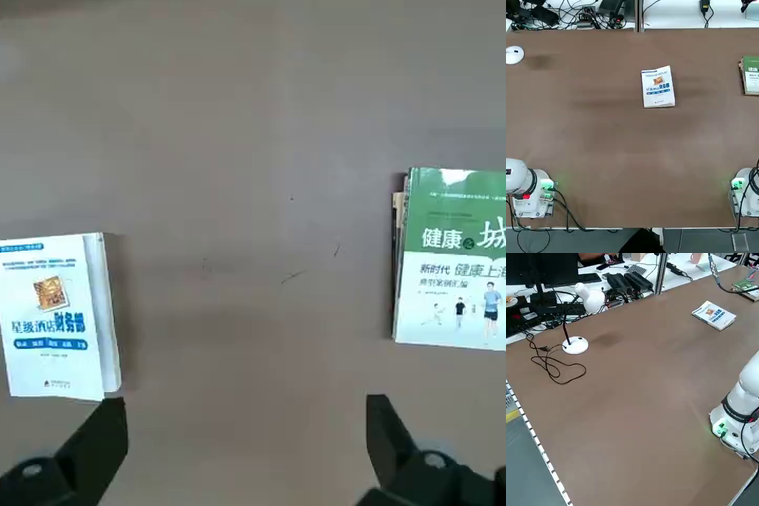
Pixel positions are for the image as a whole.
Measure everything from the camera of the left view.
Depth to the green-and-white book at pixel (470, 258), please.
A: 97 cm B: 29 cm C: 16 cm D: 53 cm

D

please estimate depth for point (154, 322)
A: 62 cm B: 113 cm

A

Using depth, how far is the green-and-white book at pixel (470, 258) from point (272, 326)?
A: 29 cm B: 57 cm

A

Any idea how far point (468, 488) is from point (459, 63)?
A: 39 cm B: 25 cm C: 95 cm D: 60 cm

D

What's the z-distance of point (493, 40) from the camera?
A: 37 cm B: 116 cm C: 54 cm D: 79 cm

C

